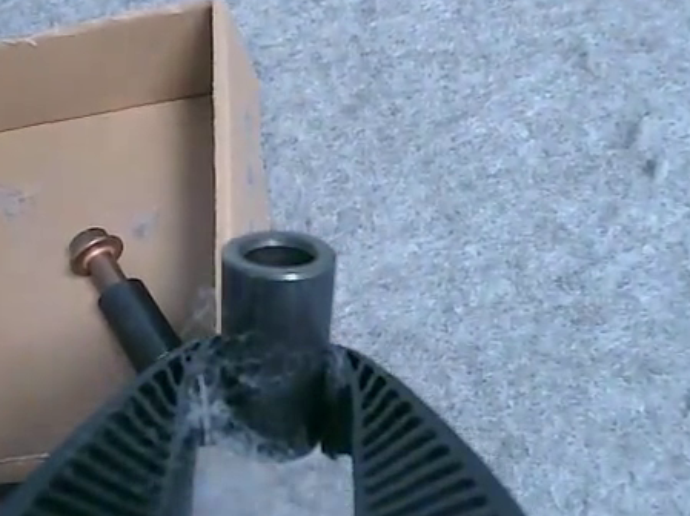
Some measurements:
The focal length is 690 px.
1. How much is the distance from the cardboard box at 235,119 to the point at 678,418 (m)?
0.169 meters
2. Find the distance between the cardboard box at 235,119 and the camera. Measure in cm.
23.4 centimeters
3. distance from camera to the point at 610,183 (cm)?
25.1 centimeters
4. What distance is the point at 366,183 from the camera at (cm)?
26.5 centimeters
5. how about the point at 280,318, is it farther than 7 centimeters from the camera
yep
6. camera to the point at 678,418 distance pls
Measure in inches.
8.6 inches
